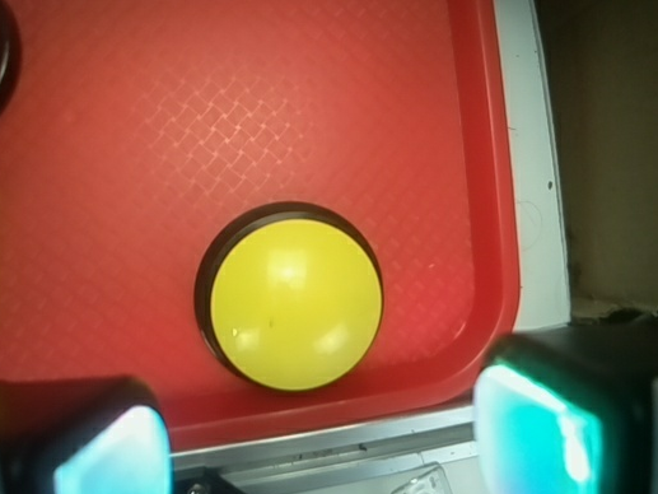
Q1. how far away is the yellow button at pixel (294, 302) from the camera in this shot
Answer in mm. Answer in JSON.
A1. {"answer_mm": 164}

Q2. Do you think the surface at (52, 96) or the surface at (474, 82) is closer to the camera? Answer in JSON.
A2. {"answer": "surface at (52, 96)"}

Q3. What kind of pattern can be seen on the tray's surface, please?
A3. A woven, basket-like pattern

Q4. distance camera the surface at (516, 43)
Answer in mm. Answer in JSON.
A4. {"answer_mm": 224}

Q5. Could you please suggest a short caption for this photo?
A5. Yellow button on a red tray

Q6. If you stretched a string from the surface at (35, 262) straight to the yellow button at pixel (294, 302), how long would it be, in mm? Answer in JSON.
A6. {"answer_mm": 114}

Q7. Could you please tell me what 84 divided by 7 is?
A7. 12

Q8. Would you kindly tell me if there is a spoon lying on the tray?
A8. No, there is no spoon to be seen on the tray.

